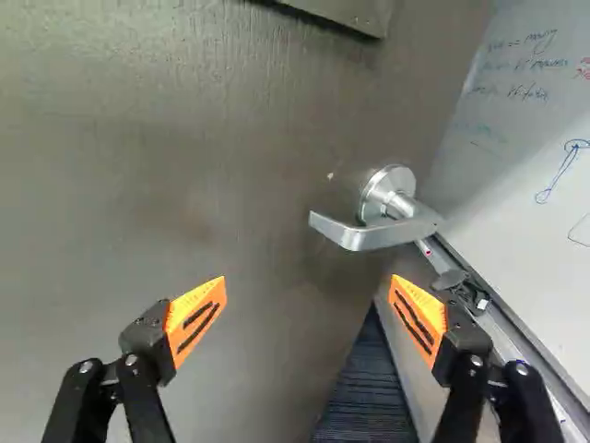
**Question:** Checking: how far is the whiteboard located at <516, 166> from my camera right now? Measure in cm. Format: JSON
**Answer:** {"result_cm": 57.5}

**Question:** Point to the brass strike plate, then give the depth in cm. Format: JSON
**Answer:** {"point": null, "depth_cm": null}

